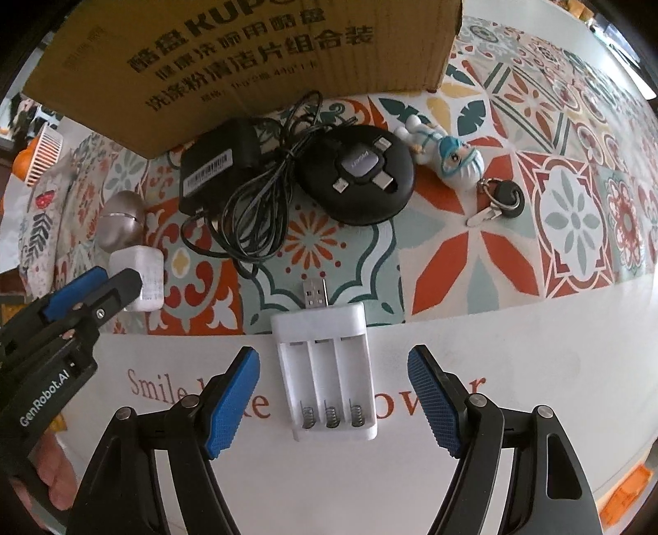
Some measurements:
**If the small figurine at (457, 164) were pushed a little toward the right edge of the frame, would it get farther from the centre? Answer in JSON.**
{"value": "yes"}

**If the image is rotated 180 degrees, which side of the black adapter at (225, 157) does the small figurine at (457, 164) end up on: left or right? Answer in JSON.**
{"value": "left"}

**Would the horizontal pixel coordinate of the centre be smaller than that of the black adapter at (225, 157)? Answer in JSON.**
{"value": "no"}

